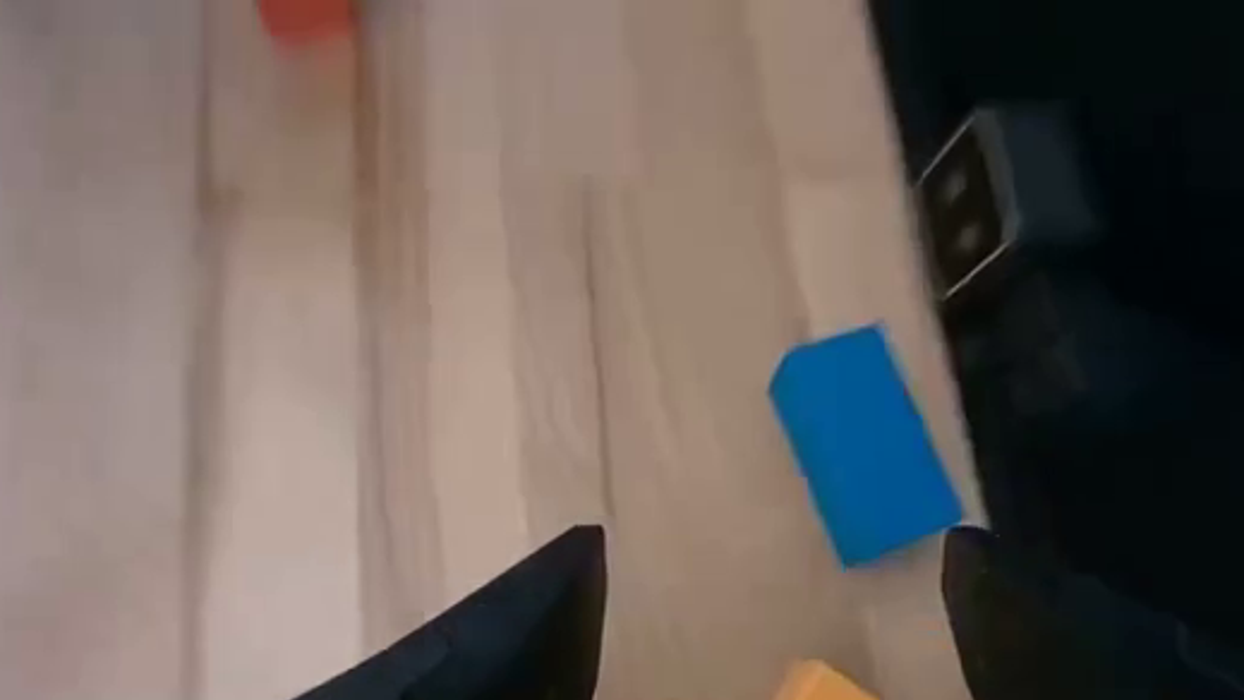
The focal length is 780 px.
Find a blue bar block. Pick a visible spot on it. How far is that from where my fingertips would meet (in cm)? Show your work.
Where the fingertips would meet: at (771, 573), depth ≈ 11.0 cm
Blue bar block: at (888, 502), depth ≈ 20.9 cm
Ahead = object depth - fingertip depth = 20.9 - 11.0 = 9.9 cm
Right of the fingertips ≈ 4.1 cm
Down from the fingertips ≈ -0.2 cm
Straight-line distance = √(ahead² + right² + down²) = √(9.9² + 4.1² + (-0.2)²) = 10.7 cm
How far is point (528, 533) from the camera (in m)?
0.223
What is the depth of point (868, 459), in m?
0.211
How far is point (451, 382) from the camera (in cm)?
23.3
